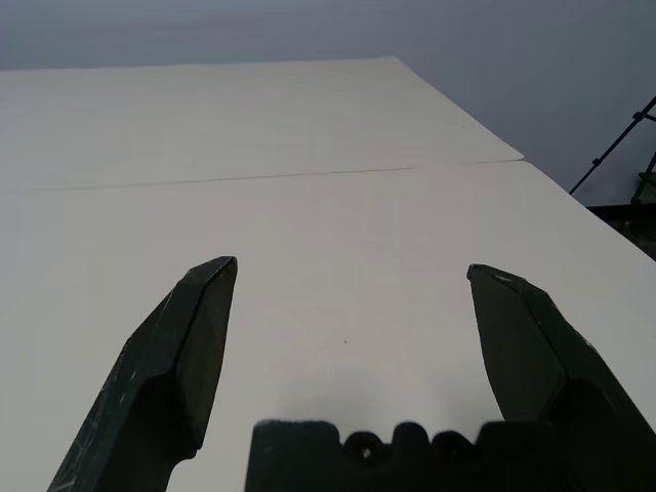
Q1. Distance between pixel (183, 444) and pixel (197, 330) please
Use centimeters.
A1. I'd say 2 centimeters.

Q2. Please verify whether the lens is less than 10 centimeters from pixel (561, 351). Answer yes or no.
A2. yes

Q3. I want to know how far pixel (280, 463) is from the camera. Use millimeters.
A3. 56 millimeters, roughly.

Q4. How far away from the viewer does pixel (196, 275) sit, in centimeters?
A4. Approximately 9 centimeters.

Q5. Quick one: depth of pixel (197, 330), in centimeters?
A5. It's about 8 centimeters away.

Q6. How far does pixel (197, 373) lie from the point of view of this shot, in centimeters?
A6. Somewhere near 8 centimeters.

